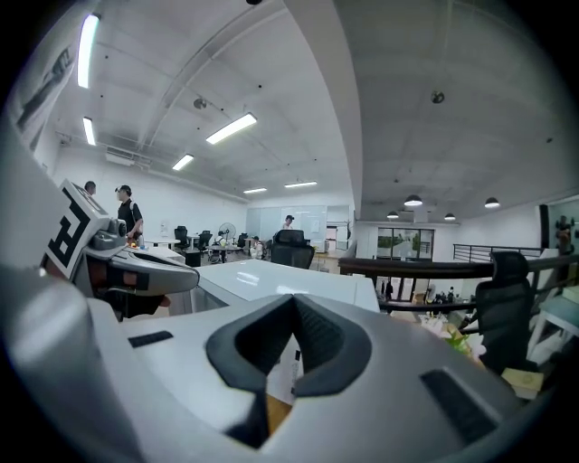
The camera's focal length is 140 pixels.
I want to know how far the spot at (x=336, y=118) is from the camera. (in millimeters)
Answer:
About 2417 mm.
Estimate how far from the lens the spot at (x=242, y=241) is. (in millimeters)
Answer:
About 5730 mm.
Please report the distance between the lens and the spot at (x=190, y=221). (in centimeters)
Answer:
About 457.1 cm.
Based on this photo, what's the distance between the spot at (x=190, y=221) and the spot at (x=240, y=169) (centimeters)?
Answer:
About 284.9 cm.
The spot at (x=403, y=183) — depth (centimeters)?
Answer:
About 400.0 cm.
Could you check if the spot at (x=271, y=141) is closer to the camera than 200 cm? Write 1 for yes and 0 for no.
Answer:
0
